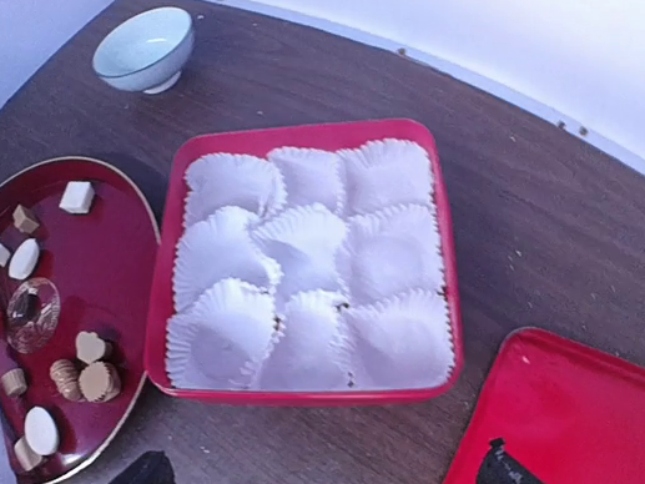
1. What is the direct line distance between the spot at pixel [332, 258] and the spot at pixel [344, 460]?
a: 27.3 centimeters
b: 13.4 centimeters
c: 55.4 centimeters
b
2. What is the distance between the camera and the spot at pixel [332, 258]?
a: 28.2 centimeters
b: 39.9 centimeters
a
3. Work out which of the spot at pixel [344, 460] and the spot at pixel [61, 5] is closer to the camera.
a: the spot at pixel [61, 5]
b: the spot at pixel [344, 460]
b
